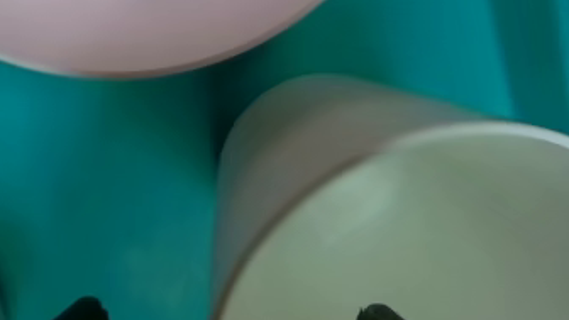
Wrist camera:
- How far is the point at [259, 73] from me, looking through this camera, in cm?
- The point at [259, 73] sits about 15.4 cm away.
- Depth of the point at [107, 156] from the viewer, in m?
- 0.154 m or so.
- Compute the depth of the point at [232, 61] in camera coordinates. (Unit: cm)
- Roughly 15.1 cm.
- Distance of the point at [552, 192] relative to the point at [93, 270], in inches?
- Roughly 5.0 in in a straight line.
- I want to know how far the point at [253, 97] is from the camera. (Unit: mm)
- Its depth is about 156 mm.
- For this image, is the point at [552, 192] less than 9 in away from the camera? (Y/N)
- Y
